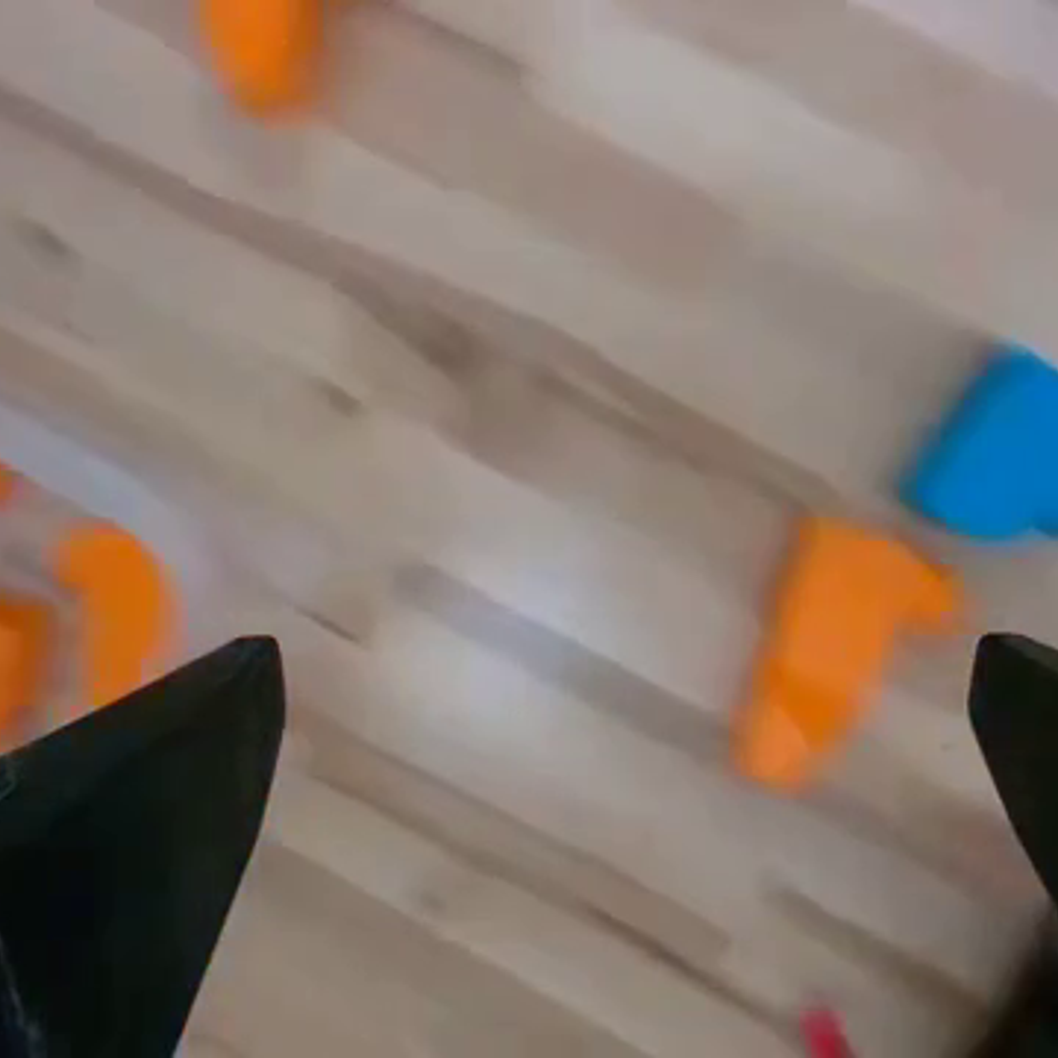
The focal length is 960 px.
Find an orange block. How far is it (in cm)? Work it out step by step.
Position in the image: (862, 592)
Edges: (815, 771), (886, 537)
Size in pixels = sqrt((886 - 815)^2 + (771 - 537)^2) = 245 px
Actual size ≈ 8.5 cm
Depth = focal length * actual size / size in pixels = 960 * 8.5 / 245 = 33.3 cm
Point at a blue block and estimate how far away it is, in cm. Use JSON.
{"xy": [1006, 483], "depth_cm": 32.5}
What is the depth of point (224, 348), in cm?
38.7
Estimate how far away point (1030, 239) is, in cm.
35.1
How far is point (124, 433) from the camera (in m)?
0.392
